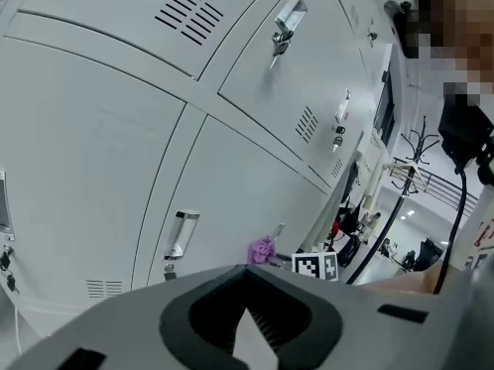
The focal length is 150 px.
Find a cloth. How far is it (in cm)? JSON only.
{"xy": [260, 251], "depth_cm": 36.7}
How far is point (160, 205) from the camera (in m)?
0.20
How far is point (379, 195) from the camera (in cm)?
453.4
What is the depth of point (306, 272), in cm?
26.5
